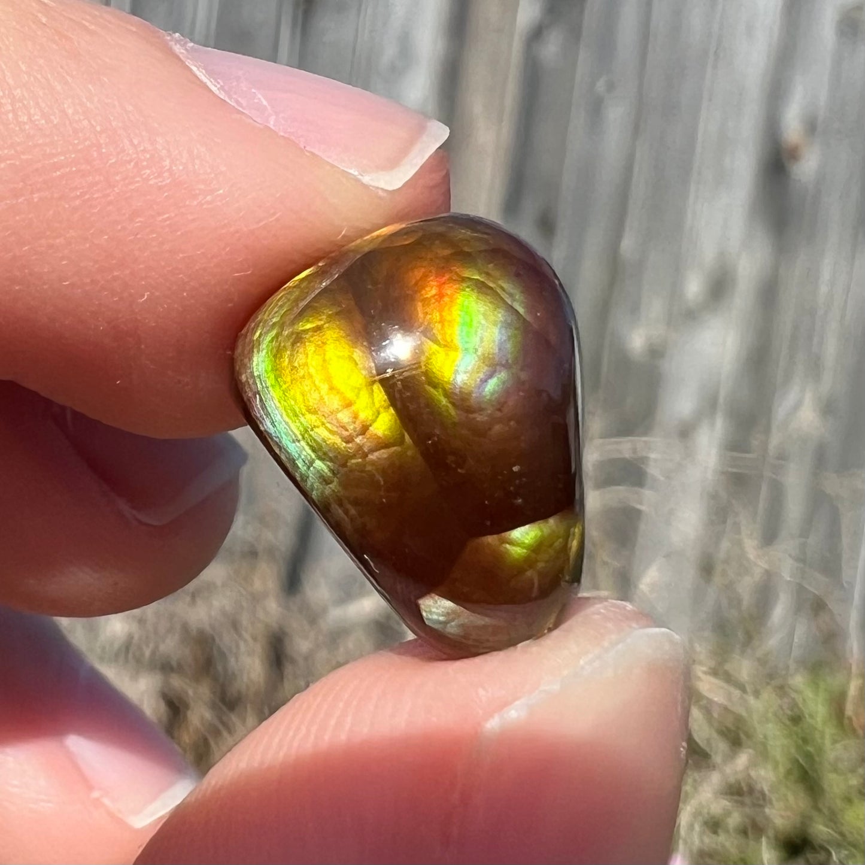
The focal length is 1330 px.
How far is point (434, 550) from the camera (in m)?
0.059
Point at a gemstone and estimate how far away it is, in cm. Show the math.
Location: (433, 421)
Opposite edges: (367, 238), (512, 643)
Apparent size = √((512 − 367)² + (643 − 238)²) = 430 px
Physical size ≈ 1.9 cm
Distance = focal length × physical size / apparent size = 1330 × 1.9 / 430 = 5.9 cm
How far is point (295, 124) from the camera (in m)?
0.069
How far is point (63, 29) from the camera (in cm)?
6.6
